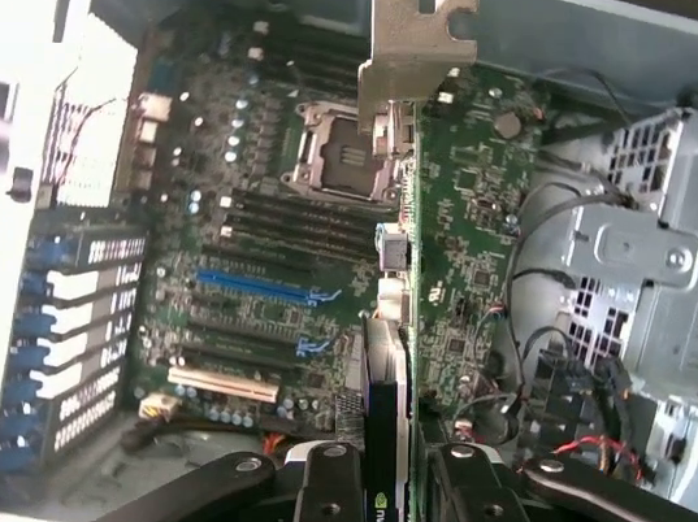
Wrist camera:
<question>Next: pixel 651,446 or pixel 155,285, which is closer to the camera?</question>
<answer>pixel 651,446</answer>
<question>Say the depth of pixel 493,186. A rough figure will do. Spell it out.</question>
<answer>forty centimetres</answer>
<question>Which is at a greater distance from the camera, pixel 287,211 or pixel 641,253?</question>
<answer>pixel 287,211</answer>
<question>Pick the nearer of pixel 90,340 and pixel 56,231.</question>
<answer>pixel 56,231</answer>
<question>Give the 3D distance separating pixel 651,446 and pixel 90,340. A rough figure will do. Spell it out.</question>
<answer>thirty-eight centimetres</answer>
